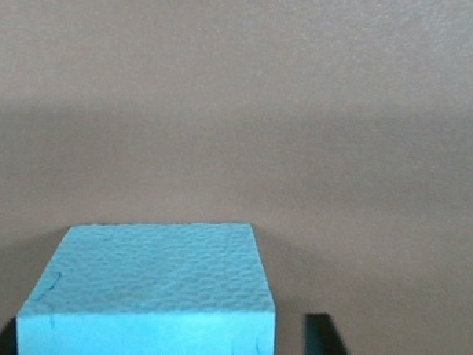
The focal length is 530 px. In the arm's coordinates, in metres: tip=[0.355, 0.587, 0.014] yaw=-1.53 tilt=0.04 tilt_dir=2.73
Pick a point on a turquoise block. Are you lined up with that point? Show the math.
Turquoise block: pixel (150, 332)
Going straight down, the gripper lands at: (172, 328)
Offset right in the image ~ -0.001 m
Offset up in the image ~ 0.024 m
Image right, in the arm's axes = (cos(yaw), sin(yaw)) = (cos(-1.53), sin(-1.53)) = (0.041, -0.999)
Image up, in the arm's axes = (-sin(yaw), cos(yaw)) = (0.999, 0.041)
Move = offset right * image right + offset up * image up = -0.001 * (0.041, -0.999) + 0.024 * (0.999, 0.041) = (0.024, 0.002) m
Goal = tip + move = (0.355, 0.587) + (0.024, 0.002) = (0.379, 0.589) m
Length of the move = sqrt(0.024**2 + 0.002**2) = 0.024 m
Lined up (within 0.02 m)? 0.024 >= 0.02, so no
